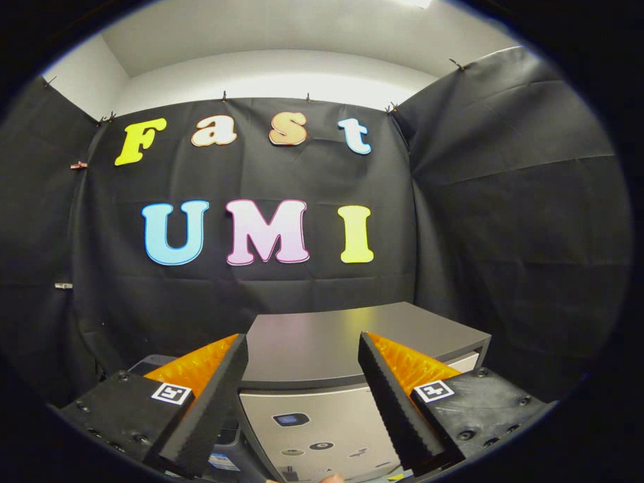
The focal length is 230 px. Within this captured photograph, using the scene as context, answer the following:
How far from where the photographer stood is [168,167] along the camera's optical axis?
2.930 feet

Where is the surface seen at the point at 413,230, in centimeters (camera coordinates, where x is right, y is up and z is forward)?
(46.9, 6.3, 110.8)

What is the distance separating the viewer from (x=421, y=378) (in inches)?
3.29

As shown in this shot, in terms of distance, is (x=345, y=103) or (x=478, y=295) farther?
(x=345, y=103)

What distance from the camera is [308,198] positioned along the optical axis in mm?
1038

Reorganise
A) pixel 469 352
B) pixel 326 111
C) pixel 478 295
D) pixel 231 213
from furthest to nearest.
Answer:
pixel 326 111 → pixel 231 213 → pixel 478 295 → pixel 469 352

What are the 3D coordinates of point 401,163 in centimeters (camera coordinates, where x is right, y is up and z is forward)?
(46.1, 51.2, 120.1)

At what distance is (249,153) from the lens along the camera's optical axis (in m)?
1.010

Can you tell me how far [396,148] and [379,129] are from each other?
0.612 feet

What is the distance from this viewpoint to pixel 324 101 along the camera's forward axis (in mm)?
1195

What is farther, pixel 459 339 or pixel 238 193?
pixel 238 193

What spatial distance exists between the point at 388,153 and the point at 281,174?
2.114 feet

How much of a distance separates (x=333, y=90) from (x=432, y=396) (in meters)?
1.718

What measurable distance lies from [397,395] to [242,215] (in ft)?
3.193

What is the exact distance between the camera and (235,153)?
99.1cm

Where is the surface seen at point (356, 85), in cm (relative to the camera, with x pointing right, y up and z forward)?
(28.0, 131.0, 129.2)

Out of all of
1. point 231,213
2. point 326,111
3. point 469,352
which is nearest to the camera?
point 469,352

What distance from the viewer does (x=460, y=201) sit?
86.6cm

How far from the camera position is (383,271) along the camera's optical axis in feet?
3.405

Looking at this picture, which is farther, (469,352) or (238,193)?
(238,193)

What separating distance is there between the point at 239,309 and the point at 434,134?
1.346 m

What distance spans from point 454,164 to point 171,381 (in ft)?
3.809

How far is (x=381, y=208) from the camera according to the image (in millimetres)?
1101
